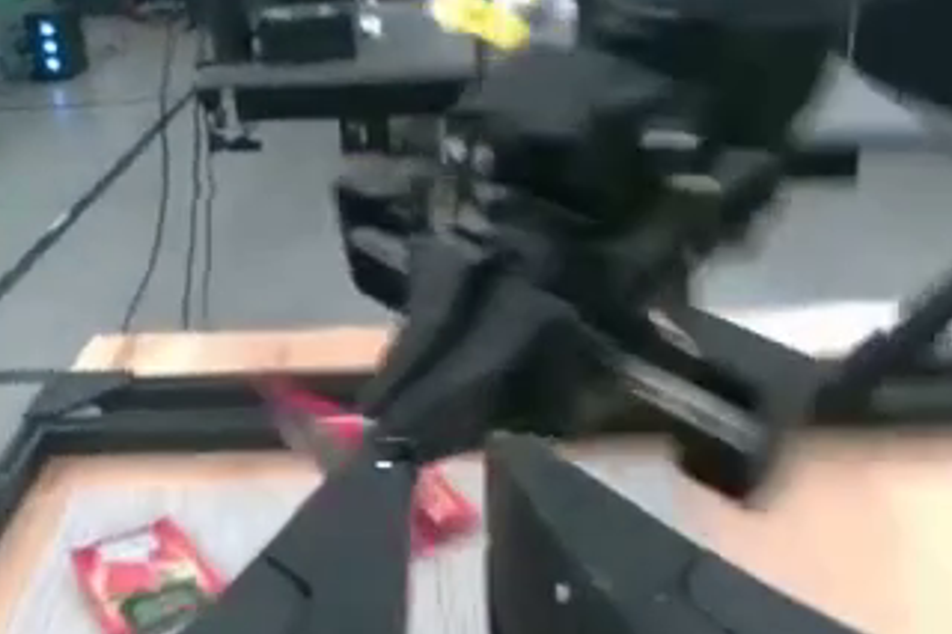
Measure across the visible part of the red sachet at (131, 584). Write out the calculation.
Real size ≈ 6.2 cm
Edges: (89, 606), (198, 551)
Apparent size = sqrt((198 - 89)^2 + (606 - 551)^2) = 122 px
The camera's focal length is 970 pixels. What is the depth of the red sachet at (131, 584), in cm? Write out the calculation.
Distance from the camera = focal length * real size / apparent size = 970 * 6.2 / 122 = 49.3 cm
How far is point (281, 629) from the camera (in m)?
0.06
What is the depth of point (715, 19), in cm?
29.6
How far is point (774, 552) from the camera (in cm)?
49.3
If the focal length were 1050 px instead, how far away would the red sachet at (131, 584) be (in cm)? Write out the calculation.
Distance from the camera = focal length * real size / apparent size = 1050 * 6.2 / 122 = 53.4 cm
